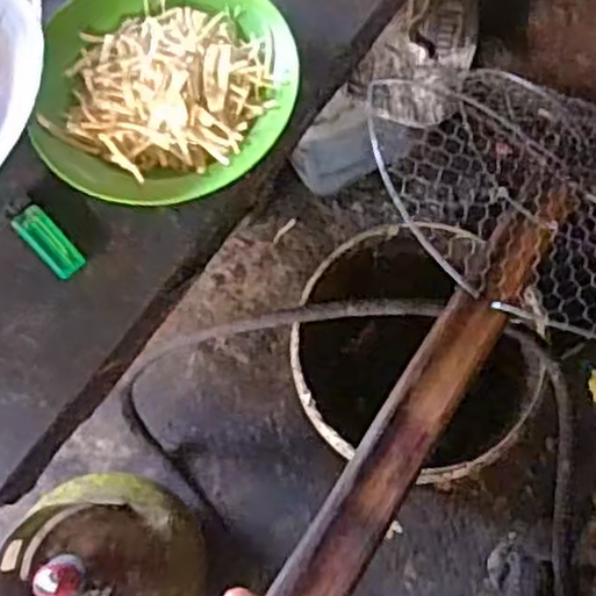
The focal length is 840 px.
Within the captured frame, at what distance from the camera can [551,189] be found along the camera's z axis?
1.922 ft

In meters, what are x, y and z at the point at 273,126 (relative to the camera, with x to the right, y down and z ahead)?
(-0.019, -0.138, 0.668)

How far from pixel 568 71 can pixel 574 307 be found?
3.044 feet

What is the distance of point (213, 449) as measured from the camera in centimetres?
148.5

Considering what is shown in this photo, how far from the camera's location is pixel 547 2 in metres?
1.280

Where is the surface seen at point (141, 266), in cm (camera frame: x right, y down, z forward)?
(-12.2, -2.6, 67.4)

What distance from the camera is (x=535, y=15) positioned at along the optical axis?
1313mm

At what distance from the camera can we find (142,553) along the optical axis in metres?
1.192

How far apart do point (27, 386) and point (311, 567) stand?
0.268 metres

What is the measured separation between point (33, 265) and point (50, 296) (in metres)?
0.029

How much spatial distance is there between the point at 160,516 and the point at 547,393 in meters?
0.563

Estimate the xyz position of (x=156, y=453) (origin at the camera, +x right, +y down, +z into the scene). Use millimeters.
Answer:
(-236, 259, 1472)

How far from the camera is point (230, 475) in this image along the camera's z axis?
1473mm

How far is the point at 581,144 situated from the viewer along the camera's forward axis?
610 millimetres

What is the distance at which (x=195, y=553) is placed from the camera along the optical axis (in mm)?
1283

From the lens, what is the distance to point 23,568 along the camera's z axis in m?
1.168

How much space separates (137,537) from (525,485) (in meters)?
0.616
